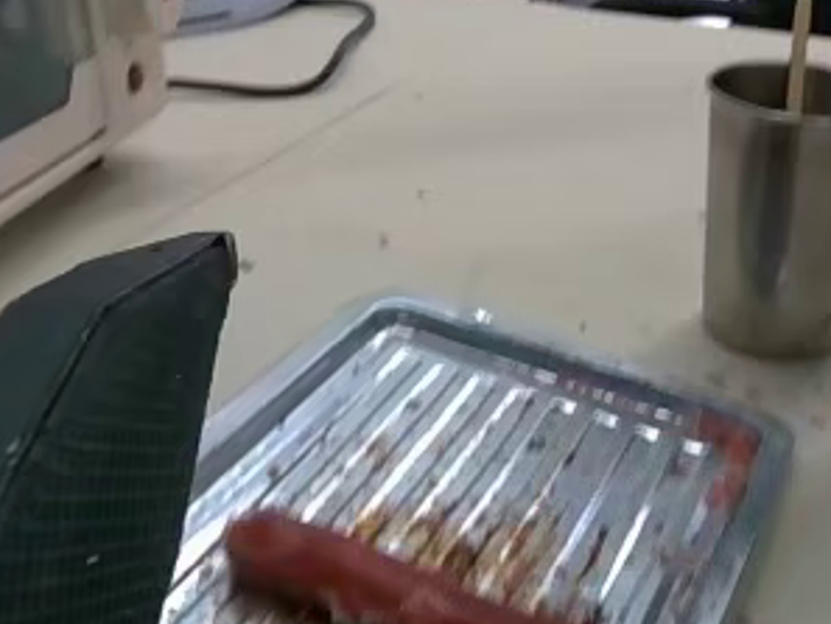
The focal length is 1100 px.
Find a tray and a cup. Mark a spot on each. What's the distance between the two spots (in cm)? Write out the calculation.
Tray: at (600, 493), depth: about 28.5 cm
Cup: at (793, 177), depth: about 33.4 cm
Difference across the image: about 10.4 cm
Depth difference = 33.4 - 28.5 = 4.9 cm
Total distance = sqrt(difference across the image^2 + depth difference^2) = sqrt(10.4^2 + 4.9^2) = 11.5 cm
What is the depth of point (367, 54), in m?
0.67
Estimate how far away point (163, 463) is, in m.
0.08
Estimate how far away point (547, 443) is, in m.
0.30
